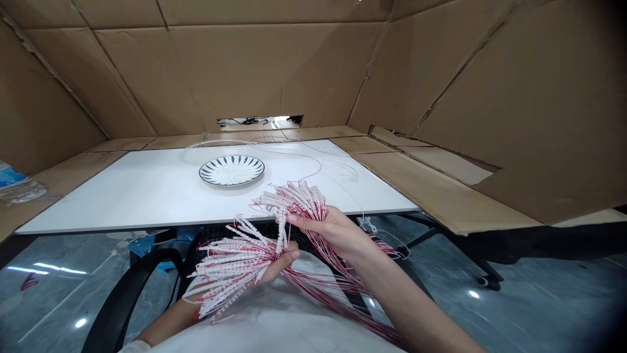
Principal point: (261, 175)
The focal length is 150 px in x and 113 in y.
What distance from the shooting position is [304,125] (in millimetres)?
768

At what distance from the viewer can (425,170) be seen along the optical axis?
0.435 meters

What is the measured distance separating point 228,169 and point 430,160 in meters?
0.619

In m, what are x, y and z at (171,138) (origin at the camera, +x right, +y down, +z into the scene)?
(-0.406, -0.221, 0.700)

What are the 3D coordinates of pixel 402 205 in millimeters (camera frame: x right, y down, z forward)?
(303, 84, 332)

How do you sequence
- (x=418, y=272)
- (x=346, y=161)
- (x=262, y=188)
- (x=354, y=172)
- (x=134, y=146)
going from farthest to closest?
(x=418, y=272), (x=134, y=146), (x=346, y=161), (x=354, y=172), (x=262, y=188)

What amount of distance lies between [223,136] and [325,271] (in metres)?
0.699

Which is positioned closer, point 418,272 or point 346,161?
point 346,161

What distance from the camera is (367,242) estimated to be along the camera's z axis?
0.183 metres

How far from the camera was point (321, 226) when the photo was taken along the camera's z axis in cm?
19.7

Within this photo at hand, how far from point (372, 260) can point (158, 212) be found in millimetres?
405

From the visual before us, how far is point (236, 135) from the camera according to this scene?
717 mm

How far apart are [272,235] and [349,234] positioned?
0.283 m

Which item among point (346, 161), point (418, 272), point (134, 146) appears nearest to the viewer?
point (346, 161)

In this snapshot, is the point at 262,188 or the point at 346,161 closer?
the point at 262,188

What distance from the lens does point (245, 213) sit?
13.00 inches

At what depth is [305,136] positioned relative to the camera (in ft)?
2.260

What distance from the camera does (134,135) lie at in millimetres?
706

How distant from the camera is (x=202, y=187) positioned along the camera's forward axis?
1.352ft

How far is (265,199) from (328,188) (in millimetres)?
205

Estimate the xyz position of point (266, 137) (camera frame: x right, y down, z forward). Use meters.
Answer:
(0.025, -0.225, 0.686)

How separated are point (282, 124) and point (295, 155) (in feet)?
1.339
